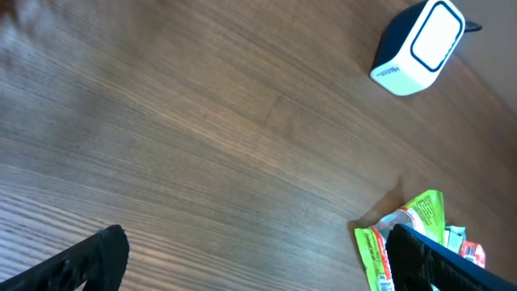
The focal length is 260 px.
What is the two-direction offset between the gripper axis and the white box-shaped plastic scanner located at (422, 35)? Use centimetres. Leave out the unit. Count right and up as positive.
(23.4, 5.2)
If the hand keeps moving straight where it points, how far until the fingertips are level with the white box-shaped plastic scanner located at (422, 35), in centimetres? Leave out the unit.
33.3
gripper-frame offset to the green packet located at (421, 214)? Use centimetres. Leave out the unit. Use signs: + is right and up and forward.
(26.2, -21.1, 25.8)
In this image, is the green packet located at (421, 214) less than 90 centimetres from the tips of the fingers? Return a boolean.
True
